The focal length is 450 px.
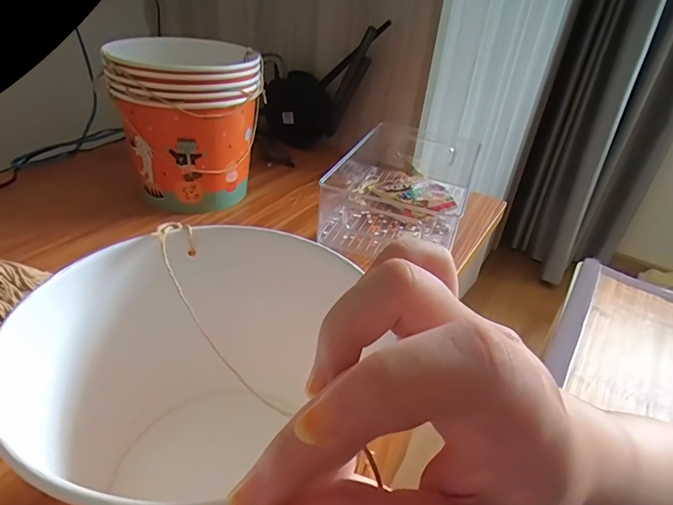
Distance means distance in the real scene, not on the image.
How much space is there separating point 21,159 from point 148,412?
0.493 meters

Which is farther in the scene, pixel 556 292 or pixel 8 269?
pixel 556 292

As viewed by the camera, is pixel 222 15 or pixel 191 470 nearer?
pixel 191 470

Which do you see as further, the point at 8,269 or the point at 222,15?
the point at 222,15

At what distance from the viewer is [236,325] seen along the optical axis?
28.1 centimetres

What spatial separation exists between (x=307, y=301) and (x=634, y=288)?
3.707 feet

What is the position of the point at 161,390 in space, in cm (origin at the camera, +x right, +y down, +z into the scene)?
(-10.8, 8.5, 27.6)

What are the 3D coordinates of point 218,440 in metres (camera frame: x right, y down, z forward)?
(-0.073, 0.117, 0.280)

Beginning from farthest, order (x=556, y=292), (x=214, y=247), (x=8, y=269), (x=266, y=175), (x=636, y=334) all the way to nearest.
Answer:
(x=556, y=292)
(x=636, y=334)
(x=266, y=175)
(x=8, y=269)
(x=214, y=247)

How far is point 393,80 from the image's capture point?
0.629m

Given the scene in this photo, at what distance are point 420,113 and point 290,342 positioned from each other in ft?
1.531

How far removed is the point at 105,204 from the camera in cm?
54.1

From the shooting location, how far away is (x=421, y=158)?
27.37 inches

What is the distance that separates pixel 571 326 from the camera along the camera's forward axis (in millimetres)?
1090

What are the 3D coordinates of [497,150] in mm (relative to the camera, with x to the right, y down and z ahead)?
(379, -240, 1058)

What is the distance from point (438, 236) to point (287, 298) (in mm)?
320

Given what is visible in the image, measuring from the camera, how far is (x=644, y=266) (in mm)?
1825

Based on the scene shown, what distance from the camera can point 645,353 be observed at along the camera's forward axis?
35.97 inches

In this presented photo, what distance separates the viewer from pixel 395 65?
616mm

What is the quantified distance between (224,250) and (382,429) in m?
0.190

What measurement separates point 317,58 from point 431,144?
22.1 centimetres

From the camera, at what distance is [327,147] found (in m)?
0.730

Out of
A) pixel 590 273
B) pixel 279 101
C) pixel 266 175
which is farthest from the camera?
pixel 590 273
